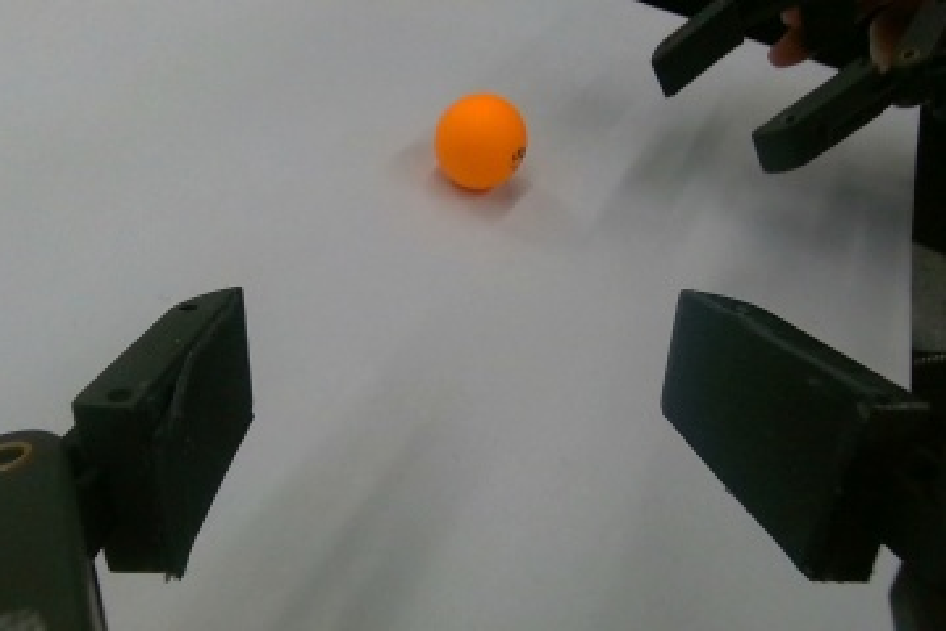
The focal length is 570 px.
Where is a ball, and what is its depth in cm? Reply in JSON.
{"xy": [482, 140], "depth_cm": 23.4}
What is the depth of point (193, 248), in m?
0.219
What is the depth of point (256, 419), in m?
0.179
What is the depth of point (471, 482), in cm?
17.4
